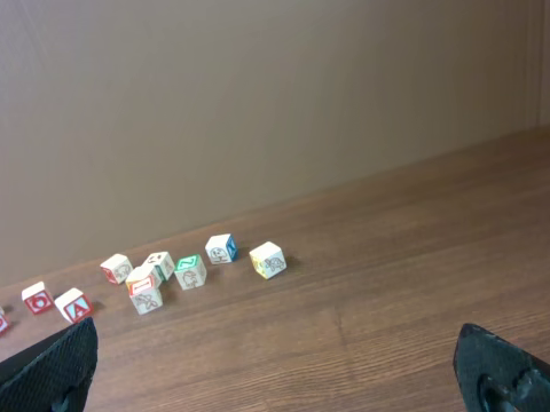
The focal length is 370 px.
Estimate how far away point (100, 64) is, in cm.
53.0
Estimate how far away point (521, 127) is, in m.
0.65
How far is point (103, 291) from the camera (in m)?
0.54
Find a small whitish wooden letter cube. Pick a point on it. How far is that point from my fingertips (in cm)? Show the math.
Where the fingertips would meet: at (275, 341), depth: about 9.5 cm
Small whitish wooden letter cube: at (268, 258), depth: about 44.9 cm
Forward = object depth - fingertip depth = 44.9 - 9.5 = 35.4 cm
Right of the fingertips: about -0.9 cm
Down from the fingertips: about 2.9 cm
Straight-line distance = sqrt(forward^2 + right^2 + down^2) = sqrt(35.4^2 + (-0.9)^2 + 2.9^2) = 35.5 cm
